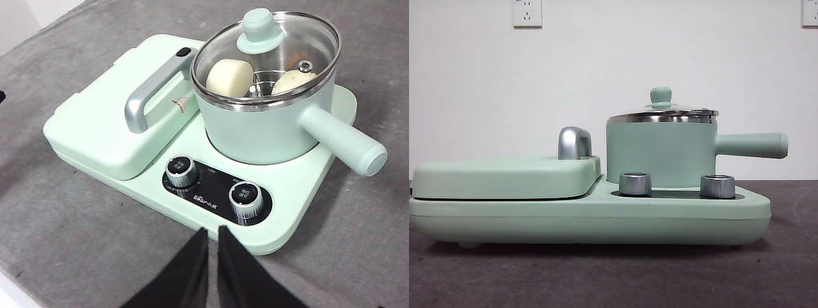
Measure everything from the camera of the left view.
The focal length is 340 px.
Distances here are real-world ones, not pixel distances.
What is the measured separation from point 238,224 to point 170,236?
0.108 meters

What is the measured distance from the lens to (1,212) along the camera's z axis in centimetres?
49.1

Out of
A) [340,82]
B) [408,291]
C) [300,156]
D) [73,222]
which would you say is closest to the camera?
[408,291]

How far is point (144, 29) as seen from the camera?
30.82 inches

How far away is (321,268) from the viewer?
0.345m

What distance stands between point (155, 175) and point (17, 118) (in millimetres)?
386

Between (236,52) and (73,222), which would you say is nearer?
(236,52)

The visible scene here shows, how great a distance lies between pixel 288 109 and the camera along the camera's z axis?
1.059 ft

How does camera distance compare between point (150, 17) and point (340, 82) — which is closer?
point (340, 82)

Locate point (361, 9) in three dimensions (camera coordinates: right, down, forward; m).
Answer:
(0.299, -0.276, 0.652)

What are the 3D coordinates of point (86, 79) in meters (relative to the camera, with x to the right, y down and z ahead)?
(-0.233, -0.147, 0.686)

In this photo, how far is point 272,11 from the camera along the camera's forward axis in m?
0.720

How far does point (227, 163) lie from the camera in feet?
1.289

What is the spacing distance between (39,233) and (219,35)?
0.339 meters

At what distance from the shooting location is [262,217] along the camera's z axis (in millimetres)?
334

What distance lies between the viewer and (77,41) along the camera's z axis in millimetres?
808

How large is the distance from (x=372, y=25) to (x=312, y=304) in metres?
0.507

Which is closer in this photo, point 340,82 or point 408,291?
point 408,291

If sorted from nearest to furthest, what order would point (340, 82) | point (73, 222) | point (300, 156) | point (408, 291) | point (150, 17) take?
point (408, 291), point (300, 156), point (73, 222), point (340, 82), point (150, 17)

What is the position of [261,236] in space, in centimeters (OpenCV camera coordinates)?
(5.4, 7.8, 32.3)

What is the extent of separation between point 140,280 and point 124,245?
0.171 ft

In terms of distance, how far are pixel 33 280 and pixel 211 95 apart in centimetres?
30.1

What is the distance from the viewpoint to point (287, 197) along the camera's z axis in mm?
345
